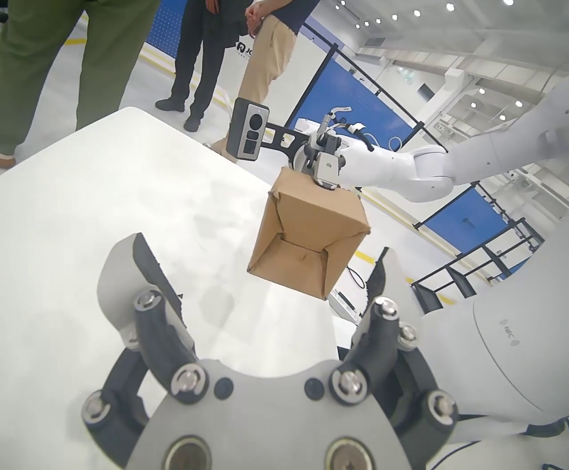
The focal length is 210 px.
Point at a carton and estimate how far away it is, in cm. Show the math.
Location: (311, 222)
Edges: (262, 218), (354, 252)
Size in the image = sqrt((354 - 262)^2 + (252 - 218)^2) = 98 px
Physical size: about 7.6 cm
Depth = focal length * physical size / size in the image = 210 * 7.6 / 98 = 16.3 cm
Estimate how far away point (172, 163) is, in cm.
47.4
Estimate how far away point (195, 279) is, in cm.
33.4
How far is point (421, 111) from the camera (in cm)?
401.6
